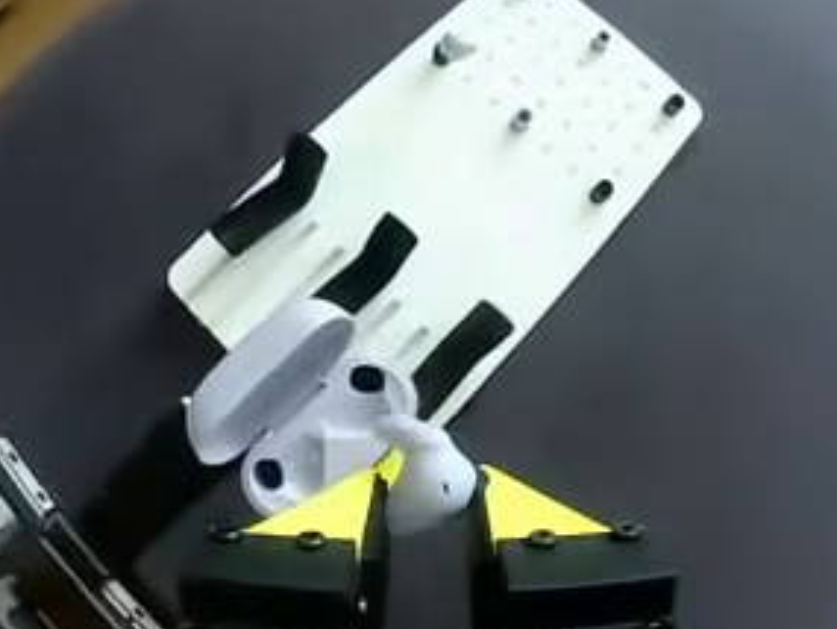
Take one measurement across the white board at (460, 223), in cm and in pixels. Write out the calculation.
Physical span ≈ 15.7 cm
Opposite edges: (343, 106), (545, 307)
Apparent span = √((545 − 343)² + (307 − 106)²) = 285 px
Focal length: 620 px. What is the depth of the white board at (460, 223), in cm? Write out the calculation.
Distance = focal length × physical span ÷ apparent span = 620 × 15.7 ÷ 285 = 34.2 cm
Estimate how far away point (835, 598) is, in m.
0.30
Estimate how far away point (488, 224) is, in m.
0.33
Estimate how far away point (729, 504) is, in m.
0.31
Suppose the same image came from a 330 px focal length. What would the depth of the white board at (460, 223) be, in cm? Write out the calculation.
Distance = focal length × physical span ÷ apparent span = 330 × 15.7 ÷ 285 = 18.2 cm
